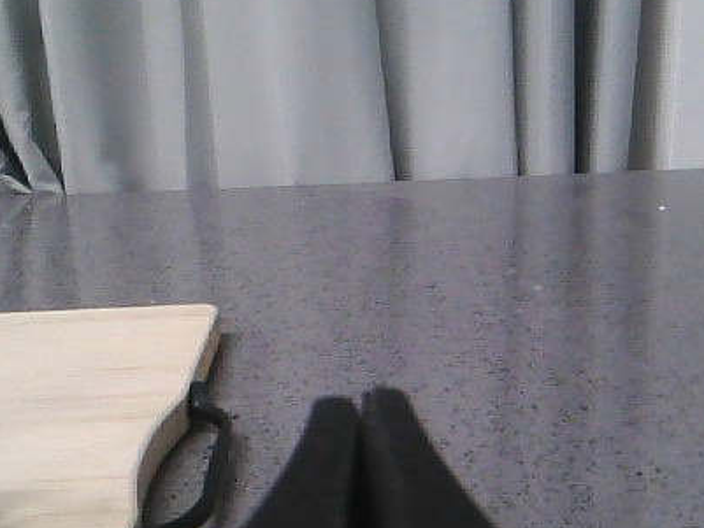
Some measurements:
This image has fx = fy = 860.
<question>The point at (548, 342) is how far from the camera? [m]</question>
<answer>Roughly 0.431 meters</answer>
<question>For this photo, is the point at (264, 416) or the point at (329, 472) closer to the camera?</question>
<answer>The point at (329, 472)</answer>
<question>how far is it the point at (264, 416) to the point at (699, 100)
[m]</question>
<answer>Roughly 0.526 meters</answer>
<question>Depth order question: does the point at (265, 414) come after the point at (546, 53) going away from the camera? Return a boolean.</question>
<answer>False</answer>
<question>Between the point at (329, 472) and the point at (546, 53), how far is it? [m]</question>
<answer>Roughly 0.683 meters</answer>
<question>Which is closer: the point at (699, 100), the point at (664, 356)?</question>
<answer>The point at (664, 356)</answer>
<question>I'd like to know the distance between the point at (548, 342) and the point at (265, 414). [m]</question>
<answer>Roughly 0.149 meters</answer>
